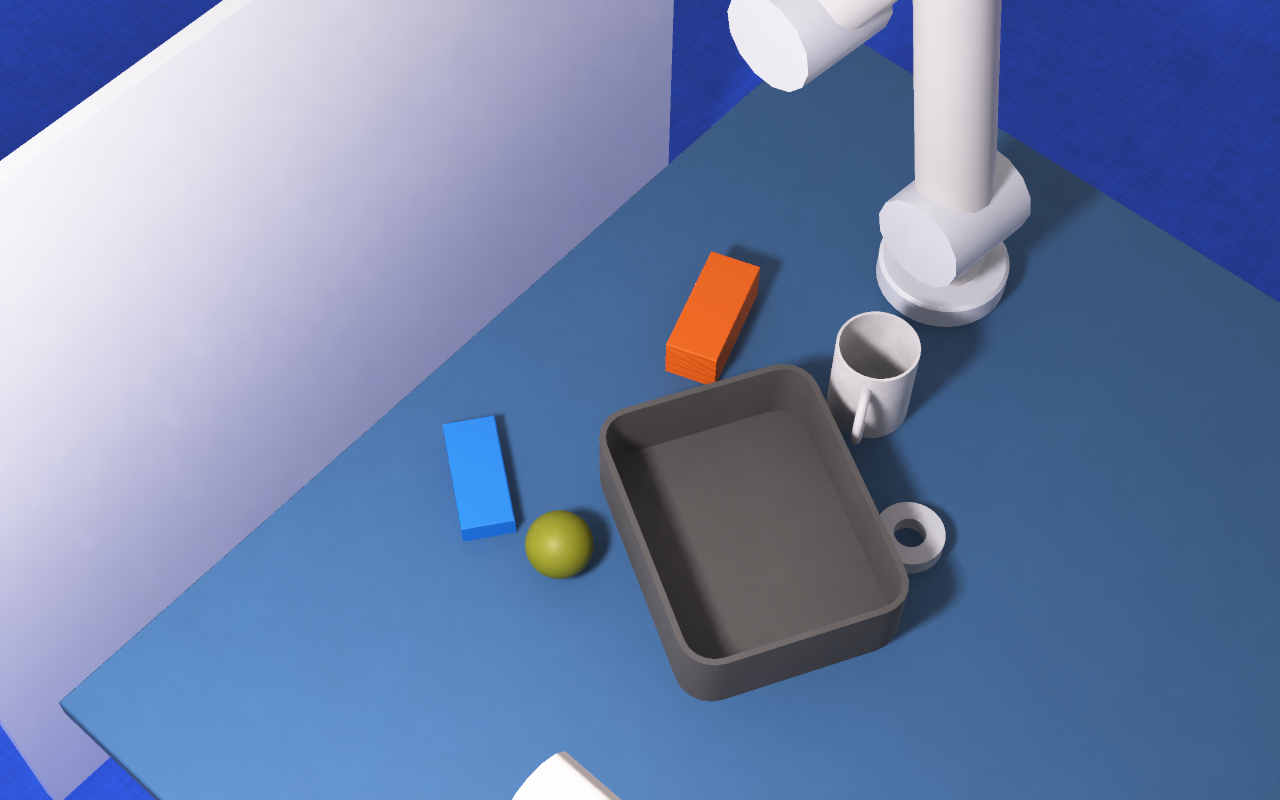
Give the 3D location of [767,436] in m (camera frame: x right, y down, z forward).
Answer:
(0.131, 0.037, 1.953)

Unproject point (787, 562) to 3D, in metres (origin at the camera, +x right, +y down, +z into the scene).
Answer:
(0.145, 0.160, 1.874)

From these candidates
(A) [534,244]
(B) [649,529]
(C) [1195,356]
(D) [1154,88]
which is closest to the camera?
(B) [649,529]

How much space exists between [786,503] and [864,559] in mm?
97

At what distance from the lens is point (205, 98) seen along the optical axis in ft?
6.075

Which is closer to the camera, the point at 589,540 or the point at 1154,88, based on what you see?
the point at 589,540

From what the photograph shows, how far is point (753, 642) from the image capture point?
182.7cm

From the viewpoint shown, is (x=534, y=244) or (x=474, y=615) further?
(x=534, y=244)

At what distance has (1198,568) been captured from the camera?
1.878 meters

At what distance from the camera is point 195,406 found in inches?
84.85

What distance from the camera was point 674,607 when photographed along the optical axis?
184.6 centimetres

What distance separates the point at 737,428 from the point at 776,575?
17.3 cm

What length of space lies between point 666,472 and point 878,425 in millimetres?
221

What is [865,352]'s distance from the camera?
6.459 feet

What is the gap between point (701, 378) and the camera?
1.983 m

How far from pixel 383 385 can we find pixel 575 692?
2.573 ft

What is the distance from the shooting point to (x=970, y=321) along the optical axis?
6.654 ft
